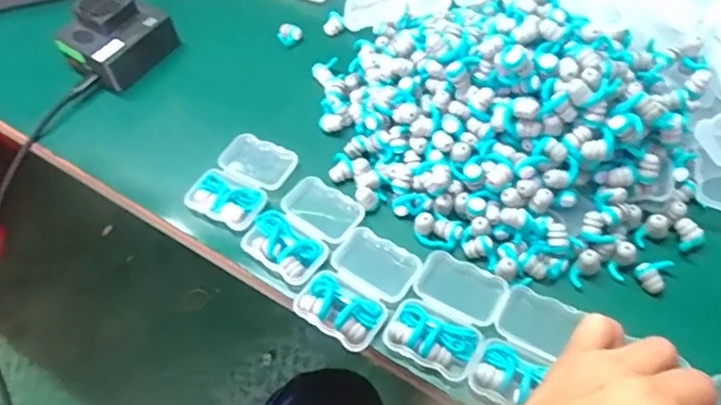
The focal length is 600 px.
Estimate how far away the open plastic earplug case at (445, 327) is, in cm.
37.7
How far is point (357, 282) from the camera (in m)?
0.381
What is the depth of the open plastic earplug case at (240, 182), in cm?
44.4
